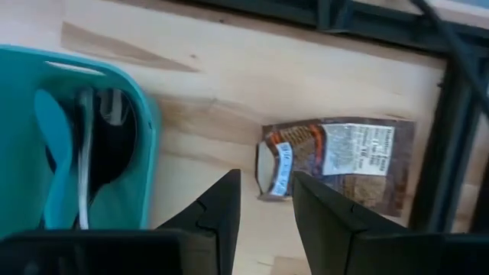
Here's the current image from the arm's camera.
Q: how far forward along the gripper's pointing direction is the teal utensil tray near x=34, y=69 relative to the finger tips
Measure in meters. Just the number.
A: 0.06
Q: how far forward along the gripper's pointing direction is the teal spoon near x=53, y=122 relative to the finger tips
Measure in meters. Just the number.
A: 0.06
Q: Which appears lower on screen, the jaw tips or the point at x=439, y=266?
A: the point at x=439, y=266
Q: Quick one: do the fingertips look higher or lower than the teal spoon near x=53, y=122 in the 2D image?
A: lower
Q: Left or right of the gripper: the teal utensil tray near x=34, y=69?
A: left
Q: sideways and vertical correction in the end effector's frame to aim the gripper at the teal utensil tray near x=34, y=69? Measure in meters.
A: 0.14 to the left, 0.04 up
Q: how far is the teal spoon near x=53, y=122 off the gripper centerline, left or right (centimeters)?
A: 14 to the left
